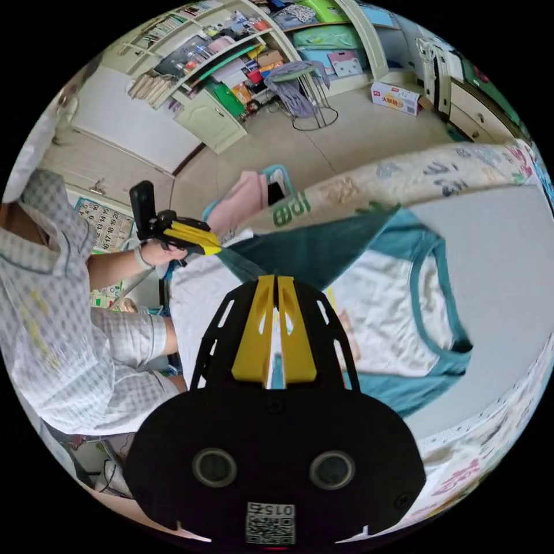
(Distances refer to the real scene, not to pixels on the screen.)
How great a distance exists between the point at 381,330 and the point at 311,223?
21.9 cm

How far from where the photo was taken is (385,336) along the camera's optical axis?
20.8 centimetres

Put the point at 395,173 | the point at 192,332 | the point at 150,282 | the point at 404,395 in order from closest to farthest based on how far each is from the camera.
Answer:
the point at 404,395 → the point at 395,173 → the point at 192,332 → the point at 150,282

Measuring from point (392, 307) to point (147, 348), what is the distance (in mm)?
637

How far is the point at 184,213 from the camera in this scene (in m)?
1.421

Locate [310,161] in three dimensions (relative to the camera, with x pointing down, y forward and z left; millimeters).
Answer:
(-719, 816, -196)

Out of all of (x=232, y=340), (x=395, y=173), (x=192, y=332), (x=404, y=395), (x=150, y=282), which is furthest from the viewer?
(x=150, y=282)

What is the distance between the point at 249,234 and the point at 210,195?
1223mm

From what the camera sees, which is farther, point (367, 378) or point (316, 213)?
point (316, 213)

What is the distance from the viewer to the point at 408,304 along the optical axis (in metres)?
0.198

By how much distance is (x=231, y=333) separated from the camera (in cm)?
7.5

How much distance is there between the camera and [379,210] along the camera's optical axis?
9.22 inches

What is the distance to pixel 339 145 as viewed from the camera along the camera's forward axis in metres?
0.740

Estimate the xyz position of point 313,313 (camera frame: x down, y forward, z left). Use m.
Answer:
(0.017, 0.085, -0.019)

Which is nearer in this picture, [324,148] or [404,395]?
[404,395]

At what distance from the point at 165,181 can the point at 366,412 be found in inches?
103.53

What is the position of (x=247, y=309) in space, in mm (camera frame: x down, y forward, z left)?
(15, 88, 17)

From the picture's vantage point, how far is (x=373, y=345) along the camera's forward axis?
215 mm

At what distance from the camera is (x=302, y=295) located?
0.098m

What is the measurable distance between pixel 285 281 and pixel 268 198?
20.36 inches

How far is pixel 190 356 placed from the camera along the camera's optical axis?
39.4 cm

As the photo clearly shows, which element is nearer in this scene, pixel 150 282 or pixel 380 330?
pixel 380 330

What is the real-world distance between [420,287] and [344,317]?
0.132 meters
